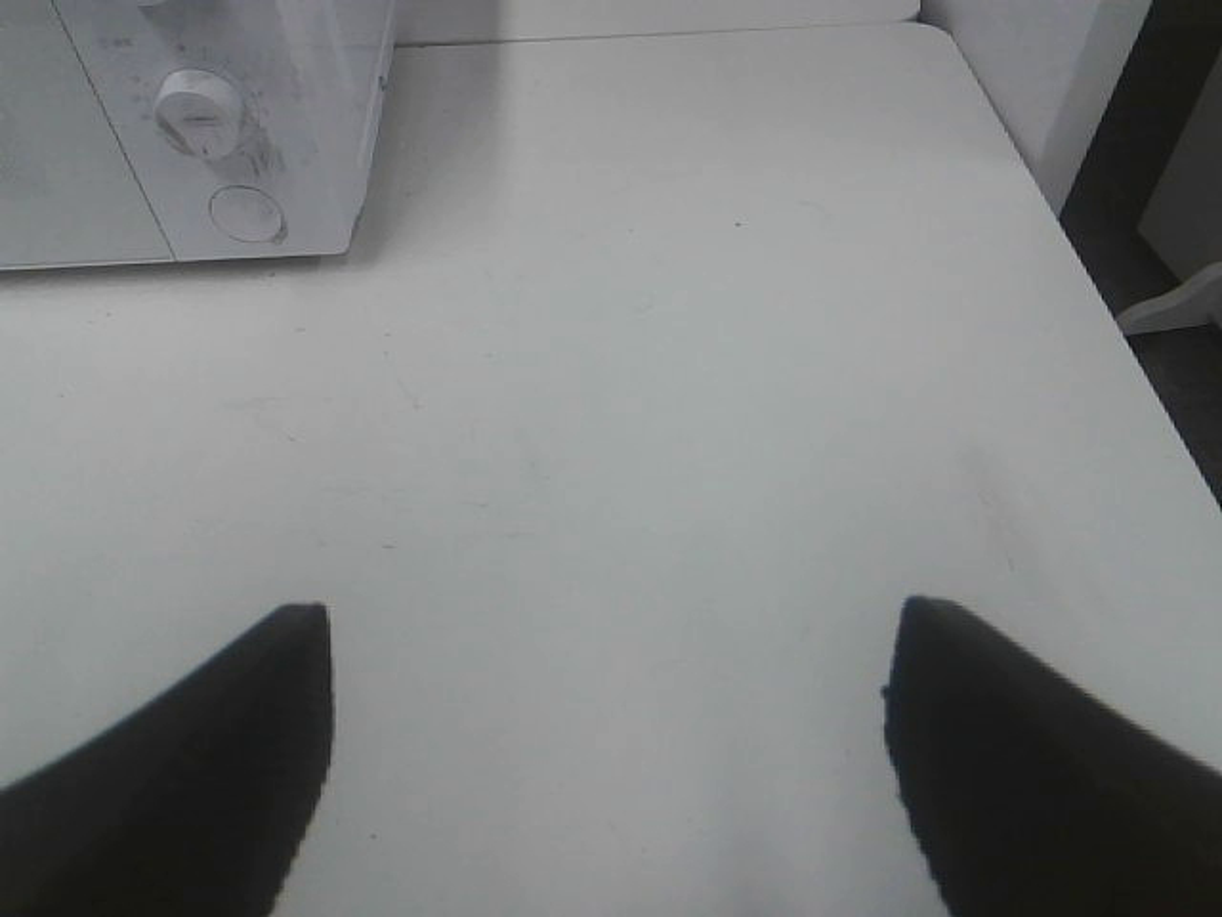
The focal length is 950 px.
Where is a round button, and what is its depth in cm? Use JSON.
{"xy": [243, 211], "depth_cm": 48.9}
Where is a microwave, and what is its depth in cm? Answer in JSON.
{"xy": [176, 128], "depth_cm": 43.4}
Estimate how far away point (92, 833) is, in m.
0.069
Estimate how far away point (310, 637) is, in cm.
10.9
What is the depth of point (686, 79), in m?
0.657
